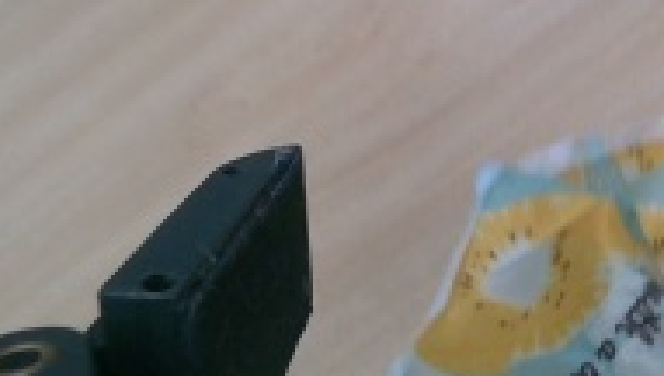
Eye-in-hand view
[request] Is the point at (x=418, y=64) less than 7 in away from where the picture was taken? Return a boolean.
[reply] False
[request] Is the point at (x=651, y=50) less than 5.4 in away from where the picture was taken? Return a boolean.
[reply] False
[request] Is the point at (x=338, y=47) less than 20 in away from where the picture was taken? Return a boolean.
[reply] True
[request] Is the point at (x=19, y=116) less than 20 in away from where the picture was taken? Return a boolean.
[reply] True
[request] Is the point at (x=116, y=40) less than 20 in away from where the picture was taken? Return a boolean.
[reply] True
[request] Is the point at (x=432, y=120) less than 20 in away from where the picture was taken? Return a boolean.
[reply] True
